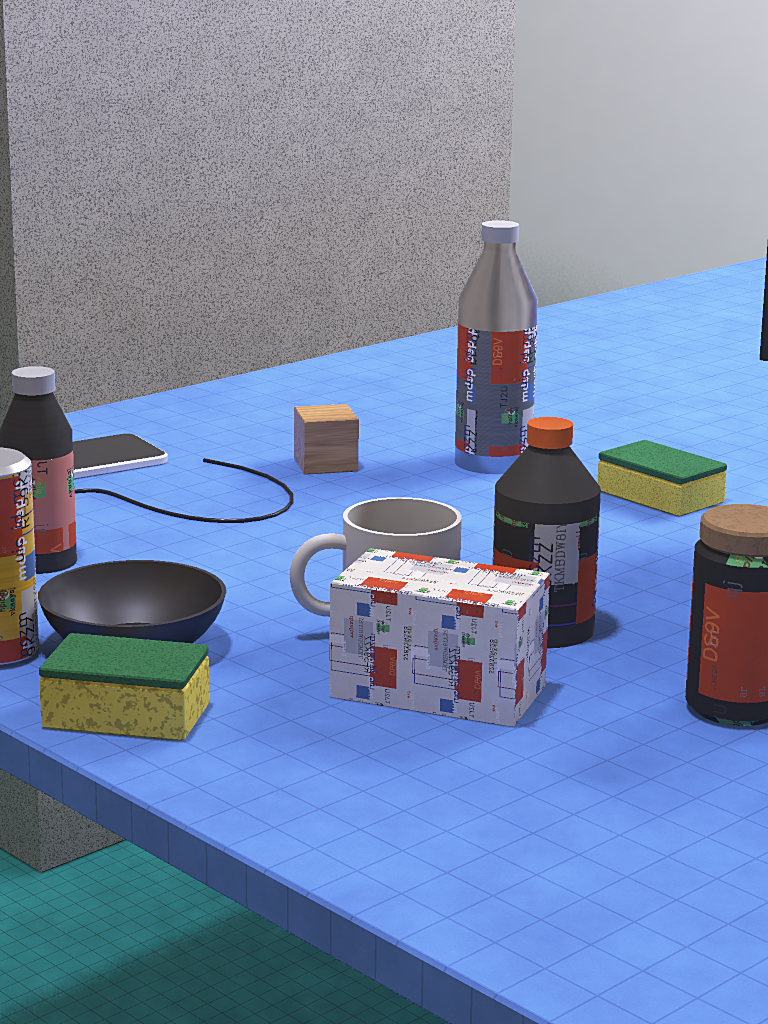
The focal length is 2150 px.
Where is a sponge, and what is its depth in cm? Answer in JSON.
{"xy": [124, 686], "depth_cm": 127.1}
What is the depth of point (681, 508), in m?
1.67
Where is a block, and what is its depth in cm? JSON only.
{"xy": [326, 439], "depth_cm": 176.3}
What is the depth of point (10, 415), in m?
1.52
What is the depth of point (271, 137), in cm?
252.1
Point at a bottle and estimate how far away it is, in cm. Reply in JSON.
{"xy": [50, 464], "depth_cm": 151.8}
